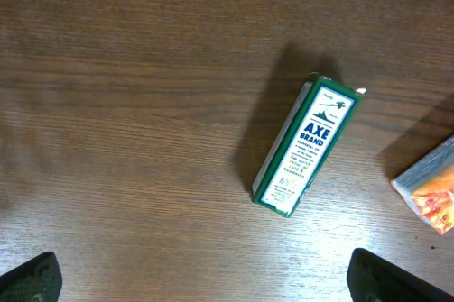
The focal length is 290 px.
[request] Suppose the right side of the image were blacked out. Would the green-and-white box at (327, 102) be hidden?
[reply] yes
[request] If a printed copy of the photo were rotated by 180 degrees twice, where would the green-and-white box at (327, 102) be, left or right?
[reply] right
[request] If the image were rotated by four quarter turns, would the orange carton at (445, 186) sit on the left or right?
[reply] right
